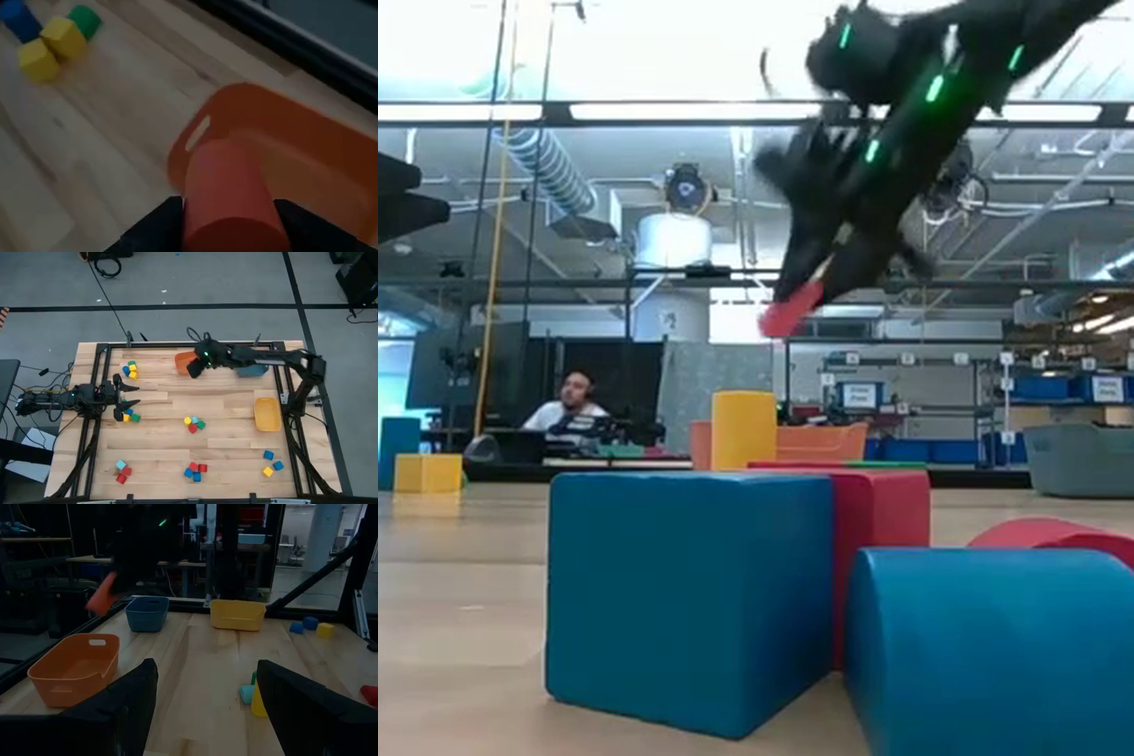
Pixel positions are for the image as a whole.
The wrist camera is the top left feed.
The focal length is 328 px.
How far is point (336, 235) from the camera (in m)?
0.08
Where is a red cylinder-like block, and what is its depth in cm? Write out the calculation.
Pixel: (229, 223)
Opposite edges: (184, 223), (281, 223)
Apparent size = 281 - 184 = 97 px
True size: about 2.6 cm
Depth = focal length * true size / apparent size = 328 * 2.6 / 97 = 8.8 cm
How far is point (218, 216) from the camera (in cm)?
8.4
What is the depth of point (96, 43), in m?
0.38
